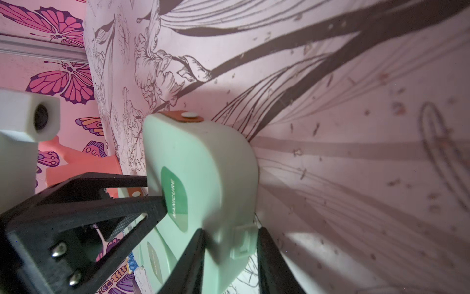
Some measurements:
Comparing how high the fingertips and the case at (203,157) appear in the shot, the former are lower.
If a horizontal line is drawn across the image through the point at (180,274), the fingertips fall above it.
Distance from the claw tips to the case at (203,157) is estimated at 4.8 cm.
